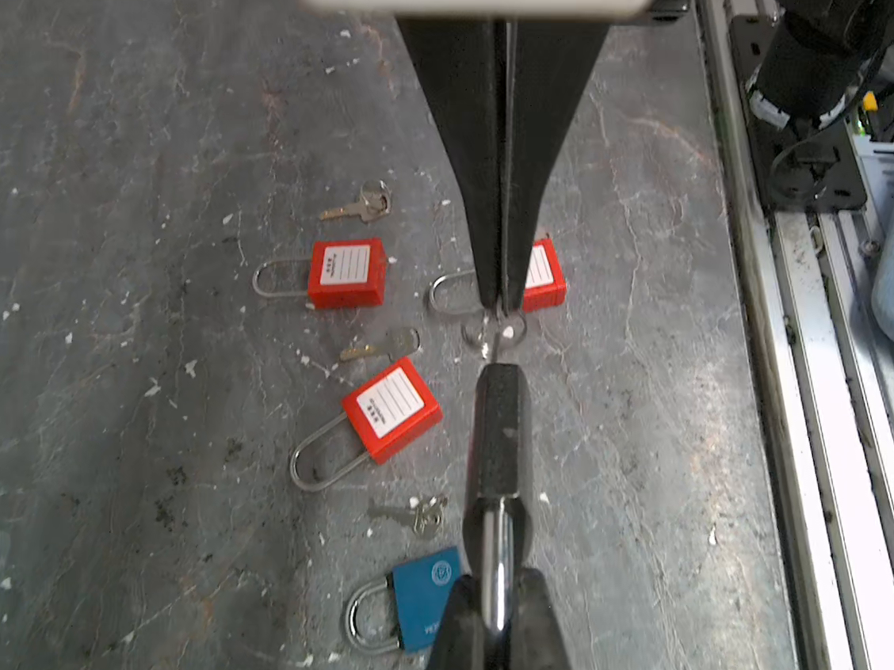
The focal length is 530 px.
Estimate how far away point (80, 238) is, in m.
0.390
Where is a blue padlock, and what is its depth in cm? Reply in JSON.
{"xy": [423, 579], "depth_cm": 26.6}
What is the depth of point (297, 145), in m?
0.428
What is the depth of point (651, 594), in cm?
27.3
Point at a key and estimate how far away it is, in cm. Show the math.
Location: (402, 341)
Edges: (354, 360), (418, 335)
Span in pixels = sqrt((418 - 354)**2 + (360 - 335)**2) = 69 px
Physical span ~ 4.3 cm
Depth = focal length * physical span / span in pixels = 530 * 4.3 / 69 = 33.0 cm
